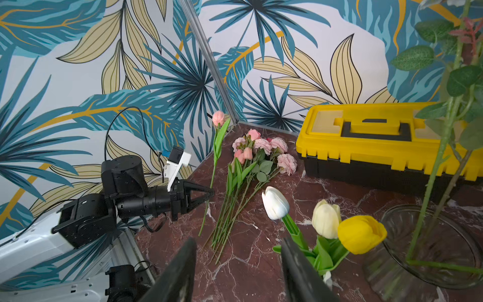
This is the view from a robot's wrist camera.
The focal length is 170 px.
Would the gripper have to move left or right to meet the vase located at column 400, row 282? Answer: right
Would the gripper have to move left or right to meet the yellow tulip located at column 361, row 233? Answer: right
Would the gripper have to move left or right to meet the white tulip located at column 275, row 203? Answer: right
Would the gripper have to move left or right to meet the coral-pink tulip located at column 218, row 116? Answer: left
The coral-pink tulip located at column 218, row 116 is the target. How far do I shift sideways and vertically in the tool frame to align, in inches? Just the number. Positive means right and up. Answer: -2.1, -1.7
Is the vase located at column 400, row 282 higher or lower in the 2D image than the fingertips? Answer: lower
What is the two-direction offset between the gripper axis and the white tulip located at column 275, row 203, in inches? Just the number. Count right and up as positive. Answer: 2.1, -3.4
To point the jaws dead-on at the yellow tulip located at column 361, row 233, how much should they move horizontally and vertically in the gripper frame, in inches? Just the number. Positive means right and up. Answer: 5.0, -2.5
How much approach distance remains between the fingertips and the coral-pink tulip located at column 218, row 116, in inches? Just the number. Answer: 15.0
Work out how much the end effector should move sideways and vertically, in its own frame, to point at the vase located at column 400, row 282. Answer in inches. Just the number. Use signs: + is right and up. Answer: 10.6, -8.9
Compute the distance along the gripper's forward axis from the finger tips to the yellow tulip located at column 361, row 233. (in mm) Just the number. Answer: 60
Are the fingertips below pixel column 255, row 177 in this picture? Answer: yes
